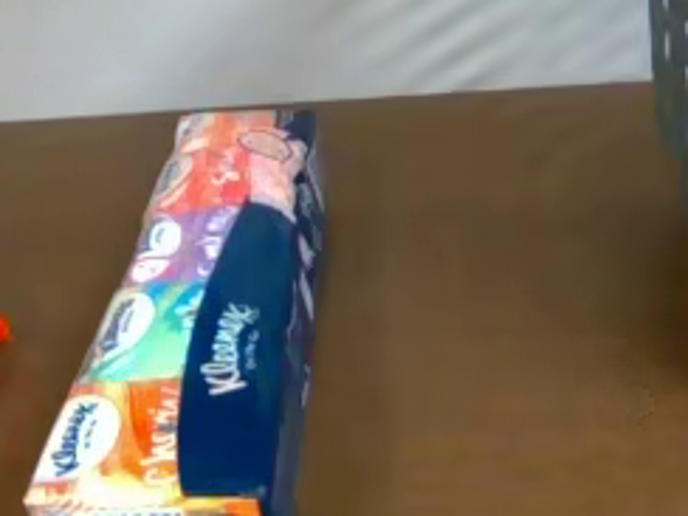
Input: From the camera, how far is point <500, 297> (centimeters)? Format: JSON
Output: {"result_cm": 41.6}
Input: What's the camera's distance to point <661, 102> (centimeters)? Format: JSON
Output: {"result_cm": 44.9}
Input: What's the z-distance of point <568, 49> from the camera (centimeters)? Format: JSON
Output: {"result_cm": 59.3}
Input: What depth would a depth sensor at the camera report for point <241, 376> (centimeters)? Format: JSON
Output: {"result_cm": 30.0}
Input: How far back from the lens is point <370, 100> (centimeters)? Format: JSON
Output: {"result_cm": 61.4}
